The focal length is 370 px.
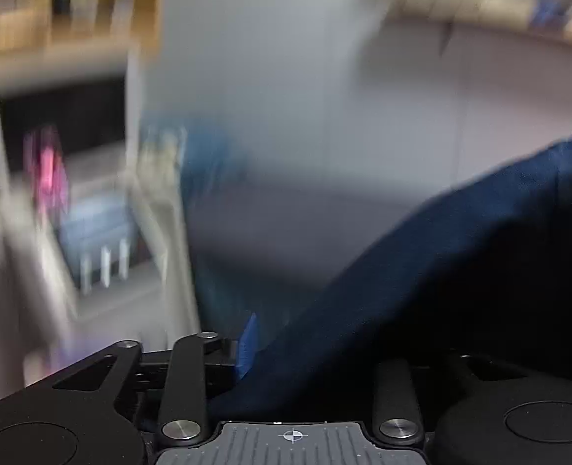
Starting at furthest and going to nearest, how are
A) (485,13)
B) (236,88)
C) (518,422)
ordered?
(236,88) > (485,13) > (518,422)

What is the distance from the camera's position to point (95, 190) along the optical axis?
0.665m

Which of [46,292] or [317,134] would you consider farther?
[317,134]

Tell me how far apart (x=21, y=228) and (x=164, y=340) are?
15.29 inches

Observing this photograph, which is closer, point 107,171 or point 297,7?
point 107,171

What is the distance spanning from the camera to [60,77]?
1.825 feet

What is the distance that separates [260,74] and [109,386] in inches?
62.68

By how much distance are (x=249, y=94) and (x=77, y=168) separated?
1.056 meters

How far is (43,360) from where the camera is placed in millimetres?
585

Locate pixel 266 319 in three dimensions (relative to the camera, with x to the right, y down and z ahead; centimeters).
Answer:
(-5.7, 26.1, 107.7)

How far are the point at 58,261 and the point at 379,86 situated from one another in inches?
47.88

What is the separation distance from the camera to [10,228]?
530mm

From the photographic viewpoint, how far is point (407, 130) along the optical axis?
1311 millimetres

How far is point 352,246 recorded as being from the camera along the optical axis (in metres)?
1.073

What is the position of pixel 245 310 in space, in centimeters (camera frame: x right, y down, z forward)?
(-12.3, 23.7, 110.0)

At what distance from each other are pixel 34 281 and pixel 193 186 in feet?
2.727

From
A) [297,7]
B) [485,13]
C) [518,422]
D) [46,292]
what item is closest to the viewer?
[518,422]

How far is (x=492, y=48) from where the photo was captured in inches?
40.60

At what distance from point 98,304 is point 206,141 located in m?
1.009

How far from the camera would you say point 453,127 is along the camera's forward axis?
122.3cm

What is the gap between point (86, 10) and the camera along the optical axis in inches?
24.17

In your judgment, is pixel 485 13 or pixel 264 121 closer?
pixel 485 13

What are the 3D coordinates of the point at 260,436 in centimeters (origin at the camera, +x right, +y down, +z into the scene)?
(-0.5, 3.8, 6.0)
